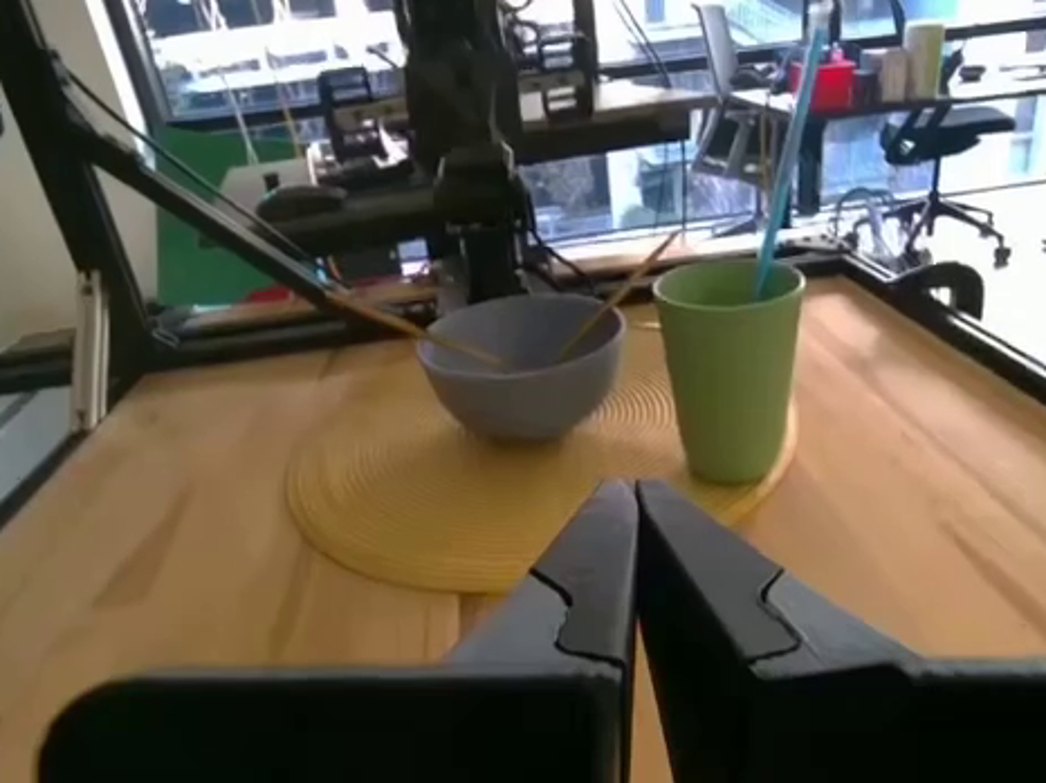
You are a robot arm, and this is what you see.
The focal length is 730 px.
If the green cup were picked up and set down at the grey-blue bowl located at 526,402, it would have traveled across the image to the left.
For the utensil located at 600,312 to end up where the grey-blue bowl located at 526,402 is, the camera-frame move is 0.050 metres to the left, 0.064 metres down and 0.065 metres back.
